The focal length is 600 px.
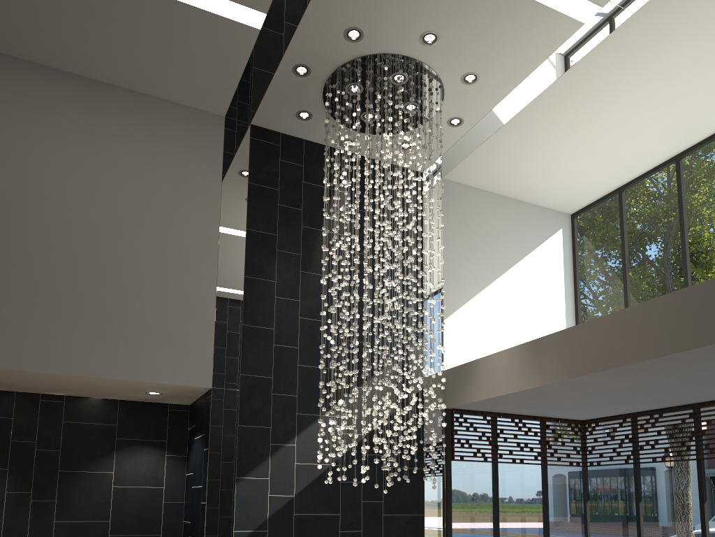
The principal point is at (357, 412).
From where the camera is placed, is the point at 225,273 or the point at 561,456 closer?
the point at 225,273

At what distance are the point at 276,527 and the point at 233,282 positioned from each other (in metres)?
2.72

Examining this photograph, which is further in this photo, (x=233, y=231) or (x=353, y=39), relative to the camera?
(x=233, y=231)

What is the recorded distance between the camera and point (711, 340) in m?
4.46

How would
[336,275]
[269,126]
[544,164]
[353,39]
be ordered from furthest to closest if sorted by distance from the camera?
[544,164], [269,126], [336,275], [353,39]

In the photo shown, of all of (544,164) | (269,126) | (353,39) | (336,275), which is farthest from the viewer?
(544,164)

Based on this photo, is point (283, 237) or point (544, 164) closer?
point (283, 237)

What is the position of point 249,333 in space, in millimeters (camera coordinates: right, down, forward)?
(-1191, -876, 6647)

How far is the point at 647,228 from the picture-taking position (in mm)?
7831

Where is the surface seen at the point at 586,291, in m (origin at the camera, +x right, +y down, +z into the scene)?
(3.31, -1.75, 8.70)

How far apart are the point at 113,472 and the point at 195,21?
475 cm

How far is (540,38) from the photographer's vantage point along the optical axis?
564 cm

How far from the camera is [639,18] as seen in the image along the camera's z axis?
5.40 m

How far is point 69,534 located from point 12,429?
4.33ft

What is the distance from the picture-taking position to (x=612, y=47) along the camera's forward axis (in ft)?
18.9

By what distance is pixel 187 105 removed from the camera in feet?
21.9

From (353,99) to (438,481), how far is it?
4.46 meters

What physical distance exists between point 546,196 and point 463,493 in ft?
14.4

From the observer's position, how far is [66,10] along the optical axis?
5396mm

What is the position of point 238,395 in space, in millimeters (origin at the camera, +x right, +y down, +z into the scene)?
(-1286, -194, 6504)

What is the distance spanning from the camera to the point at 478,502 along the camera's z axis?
7.67 metres

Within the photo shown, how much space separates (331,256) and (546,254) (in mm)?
3442

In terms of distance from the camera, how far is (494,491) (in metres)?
7.76
